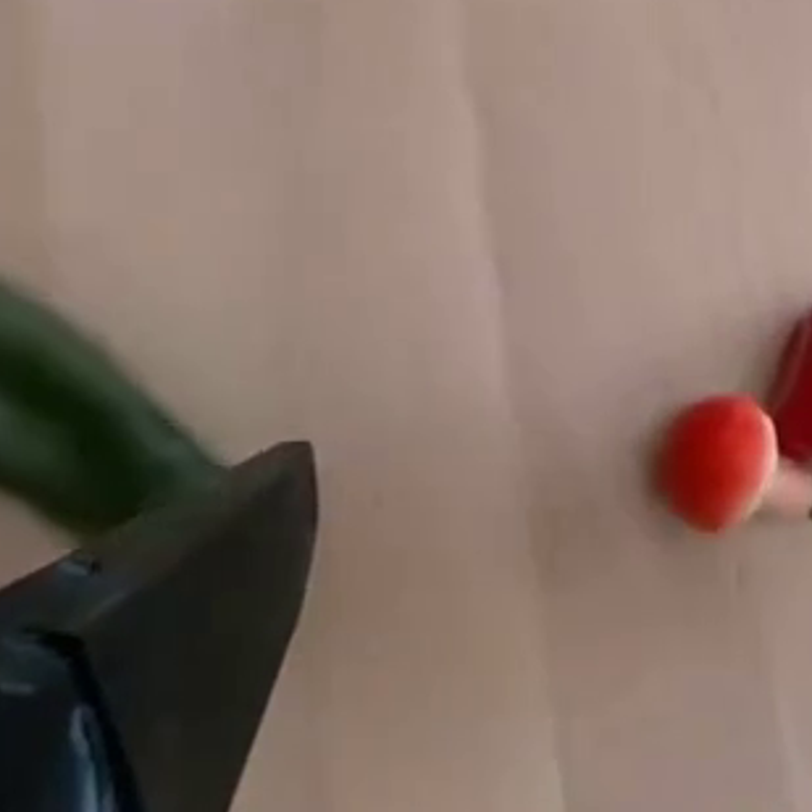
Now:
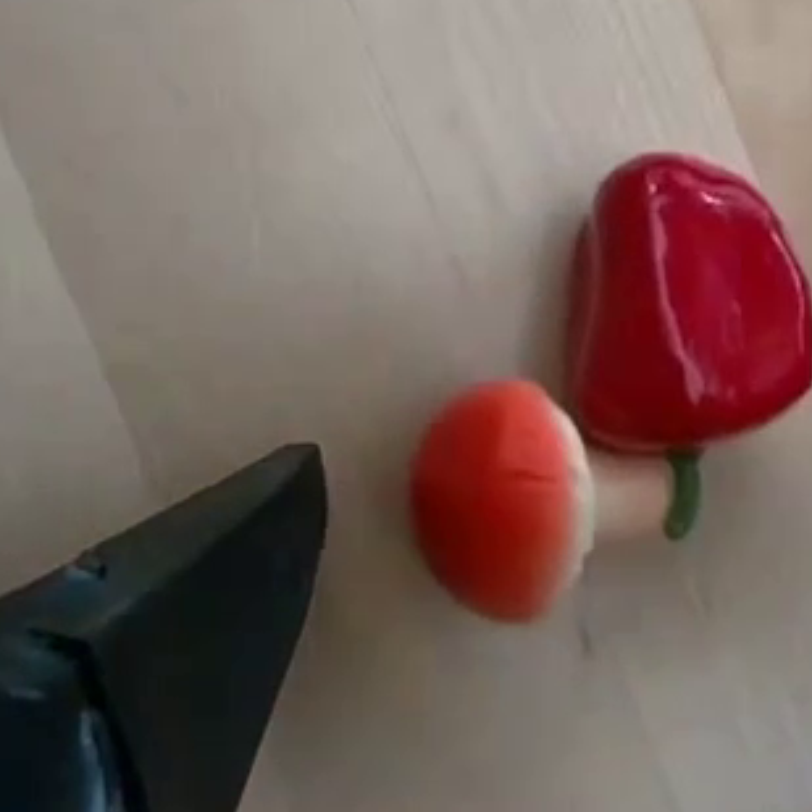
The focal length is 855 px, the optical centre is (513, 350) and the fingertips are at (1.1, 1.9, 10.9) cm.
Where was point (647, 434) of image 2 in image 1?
out of view
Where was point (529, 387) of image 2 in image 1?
[749, 401]
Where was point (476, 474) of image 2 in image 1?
[710, 439]
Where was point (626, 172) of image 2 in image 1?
out of view
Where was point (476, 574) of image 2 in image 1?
[693, 501]
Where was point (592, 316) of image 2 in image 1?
[795, 372]
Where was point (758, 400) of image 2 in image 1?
out of view
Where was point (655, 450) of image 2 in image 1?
out of view
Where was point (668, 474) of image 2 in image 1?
out of view
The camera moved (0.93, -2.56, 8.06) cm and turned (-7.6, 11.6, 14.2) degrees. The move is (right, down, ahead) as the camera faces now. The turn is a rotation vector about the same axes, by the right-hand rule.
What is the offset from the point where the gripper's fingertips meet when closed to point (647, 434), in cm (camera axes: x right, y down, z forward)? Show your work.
In image 1: out of view, so can't triangulate
Depth by eye ~ 10.6 cm
Right of the camera = (x - centre x) * depth / focal length = (647 - 513) * 10.6 / 855 = 1.7 cm
Down from the camera = (y - centre y) * depth / focal length = (434 - 350) * 10.6 / 855 = 1.0 cm
Offset = (right, down, depth) - fingertips = (1.7, 1.0, 10.6) - (1.1, 1.9, 10.9) = (0.6, -0.9, -0.3) cm
Between the fingers? yes
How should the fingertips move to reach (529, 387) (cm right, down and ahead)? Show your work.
In image 1: (749, 401)
Lens distortion: small
With the camera's turn undone = (749, 401) rotated by (7.6, -11.6, -14.2) degrees = (564, 252)
Disparity in y = 252 - 387 = -135 px
Pixels from centre = 252 - 350 = -98 px
Depth = (focal length * move down - pixels from centre * move ahead) / disparity = (855 * (-2.56) - (-98) * 8.06) / (-135) = (-2188.8 - (-789.88)) / (-135) = -1398.92 / (-135) = 10.4 cm
Right of the camera = (x - centre x) * depth / focal length = (529 - 513) * 10.4 / 855 = 0.2 cm
Down from the camera = (y - centre y) * depth / focal length = (387 - 350) * 10.4 / 855 = 0.5 cm
Offset = (right, down, depth) - fingertips = (0.2, 0.5, 10.4) - (1.1, 1.9, 10.9) = (-0.9, -1.4, -0.5) cm
Between the fingers? maybe
